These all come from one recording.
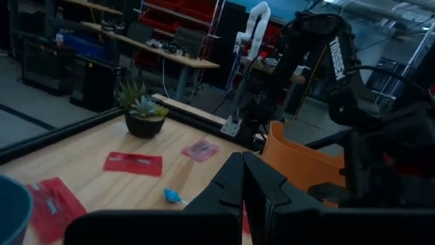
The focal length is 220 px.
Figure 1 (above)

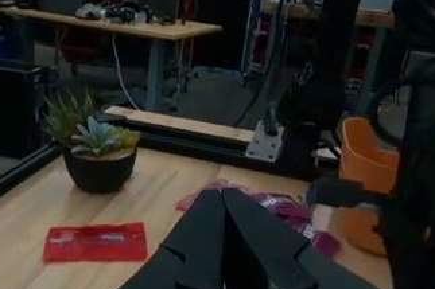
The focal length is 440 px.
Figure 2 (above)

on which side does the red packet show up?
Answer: Left.
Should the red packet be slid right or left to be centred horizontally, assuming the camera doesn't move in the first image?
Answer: Right.
